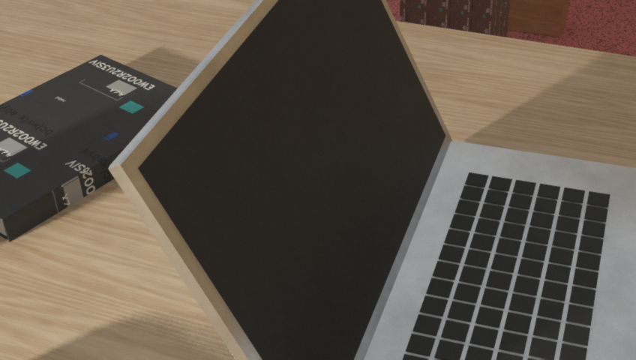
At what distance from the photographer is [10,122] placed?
0.840 metres

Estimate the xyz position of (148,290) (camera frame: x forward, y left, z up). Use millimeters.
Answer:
(686, 123, -80)

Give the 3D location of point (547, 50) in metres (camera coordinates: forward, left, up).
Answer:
(0.954, -0.232, 0.131)

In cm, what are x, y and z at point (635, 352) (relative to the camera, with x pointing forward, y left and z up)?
(60.3, -20.3, -11.0)

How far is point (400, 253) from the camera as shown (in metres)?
0.682

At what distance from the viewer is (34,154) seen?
31.39 inches

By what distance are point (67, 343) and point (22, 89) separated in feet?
1.210

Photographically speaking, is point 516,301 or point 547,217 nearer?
point 516,301

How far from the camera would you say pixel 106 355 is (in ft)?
2.084

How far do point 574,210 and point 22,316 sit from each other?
1.364 ft

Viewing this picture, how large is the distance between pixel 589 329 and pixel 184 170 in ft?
0.973

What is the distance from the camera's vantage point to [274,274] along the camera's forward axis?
0.542 meters

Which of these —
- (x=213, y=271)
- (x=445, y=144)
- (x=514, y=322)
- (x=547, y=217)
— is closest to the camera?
(x=213, y=271)

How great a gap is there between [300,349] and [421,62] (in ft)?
1.526

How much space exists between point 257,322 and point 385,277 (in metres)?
0.158

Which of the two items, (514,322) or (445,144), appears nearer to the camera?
(514,322)

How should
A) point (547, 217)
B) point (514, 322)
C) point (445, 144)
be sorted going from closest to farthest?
point (514, 322), point (547, 217), point (445, 144)

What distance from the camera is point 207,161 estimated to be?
1.674 feet

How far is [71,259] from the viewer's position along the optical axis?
718 millimetres

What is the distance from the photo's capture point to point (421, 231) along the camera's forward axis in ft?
2.330

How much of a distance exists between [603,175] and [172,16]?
521 millimetres

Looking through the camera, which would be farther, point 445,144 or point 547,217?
point 445,144

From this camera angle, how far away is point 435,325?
62.8cm
